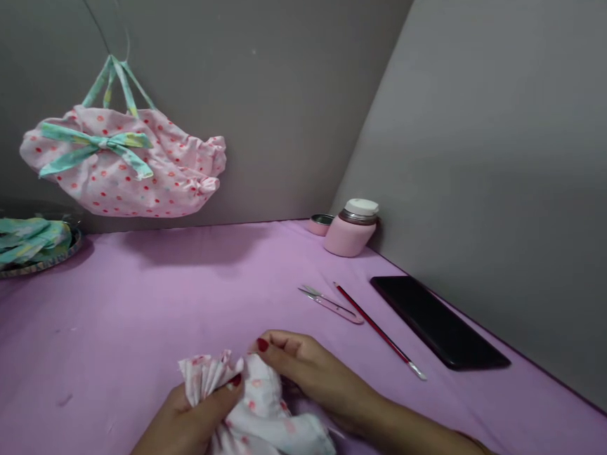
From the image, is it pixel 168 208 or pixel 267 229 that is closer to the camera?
pixel 168 208

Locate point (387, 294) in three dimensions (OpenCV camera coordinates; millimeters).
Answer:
(130, 148, 433)

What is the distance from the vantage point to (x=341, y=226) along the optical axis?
488 mm

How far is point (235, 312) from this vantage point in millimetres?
315

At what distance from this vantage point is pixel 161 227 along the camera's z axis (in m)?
0.477

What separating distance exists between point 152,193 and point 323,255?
0.376 metres

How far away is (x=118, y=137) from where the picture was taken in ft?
0.680

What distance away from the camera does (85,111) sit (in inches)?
7.90

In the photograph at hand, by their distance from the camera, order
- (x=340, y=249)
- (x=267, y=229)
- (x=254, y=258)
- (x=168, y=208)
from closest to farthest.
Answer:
(x=168, y=208), (x=254, y=258), (x=340, y=249), (x=267, y=229)

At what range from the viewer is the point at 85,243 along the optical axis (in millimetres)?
365

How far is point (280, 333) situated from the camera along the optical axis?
0.247m

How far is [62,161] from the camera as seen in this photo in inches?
7.80

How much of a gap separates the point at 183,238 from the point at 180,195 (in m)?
0.228

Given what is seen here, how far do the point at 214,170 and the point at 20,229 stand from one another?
0.368 metres

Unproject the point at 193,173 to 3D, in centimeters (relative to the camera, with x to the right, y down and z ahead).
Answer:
(-17.9, -12.3, 32.9)

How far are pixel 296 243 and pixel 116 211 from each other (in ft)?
1.254

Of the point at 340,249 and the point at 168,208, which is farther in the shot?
the point at 340,249

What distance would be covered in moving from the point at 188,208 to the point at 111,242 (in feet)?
0.874

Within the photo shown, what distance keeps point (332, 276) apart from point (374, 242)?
15.6 cm

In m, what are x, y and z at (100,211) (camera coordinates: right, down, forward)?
(-0.303, -0.033, 0.257)

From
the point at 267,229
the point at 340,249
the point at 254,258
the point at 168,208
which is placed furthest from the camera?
the point at 267,229

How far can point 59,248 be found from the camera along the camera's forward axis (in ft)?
0.981
